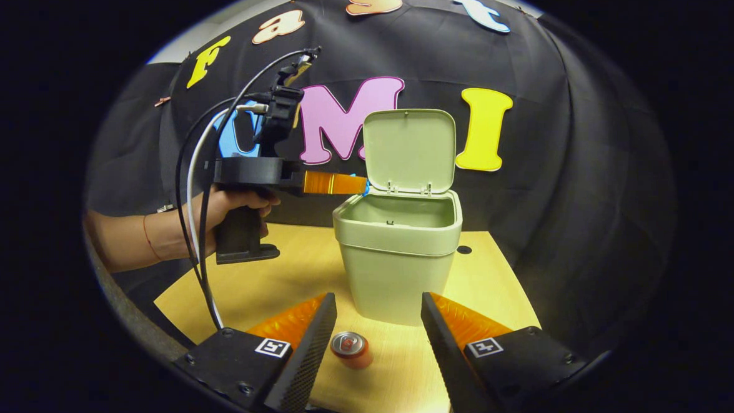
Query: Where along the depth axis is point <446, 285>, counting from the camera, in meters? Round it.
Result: 0.45 m
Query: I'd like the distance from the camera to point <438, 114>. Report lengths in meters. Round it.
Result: 0.32 m
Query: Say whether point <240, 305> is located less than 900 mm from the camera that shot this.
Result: yep
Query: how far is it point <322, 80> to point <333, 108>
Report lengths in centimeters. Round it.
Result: 12 cm
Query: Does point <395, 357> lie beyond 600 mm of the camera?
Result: nope
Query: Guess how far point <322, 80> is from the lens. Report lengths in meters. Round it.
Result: 0.48 m
